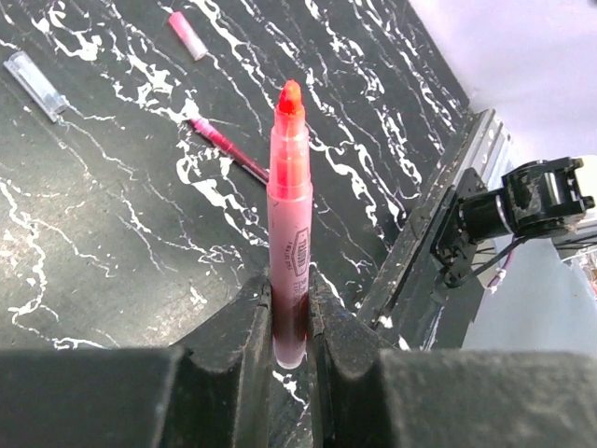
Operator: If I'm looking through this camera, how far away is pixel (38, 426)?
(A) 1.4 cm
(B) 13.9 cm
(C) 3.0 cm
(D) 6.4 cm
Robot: (C) 3.0 cm
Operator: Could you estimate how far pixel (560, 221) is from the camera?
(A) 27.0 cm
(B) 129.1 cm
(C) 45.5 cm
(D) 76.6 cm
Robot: (C) 45.5 cm
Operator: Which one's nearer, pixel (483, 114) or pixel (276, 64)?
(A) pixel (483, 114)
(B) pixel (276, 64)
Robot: (B) pixel (276, 64)
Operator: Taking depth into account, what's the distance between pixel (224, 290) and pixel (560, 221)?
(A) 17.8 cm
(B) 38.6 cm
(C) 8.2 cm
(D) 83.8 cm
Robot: (B) 38.6 cm
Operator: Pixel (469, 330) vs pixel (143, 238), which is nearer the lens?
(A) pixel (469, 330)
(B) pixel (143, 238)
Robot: (B) pixel (143, 238)
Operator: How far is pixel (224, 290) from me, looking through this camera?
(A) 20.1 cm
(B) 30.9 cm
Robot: (B) 30.9 cm
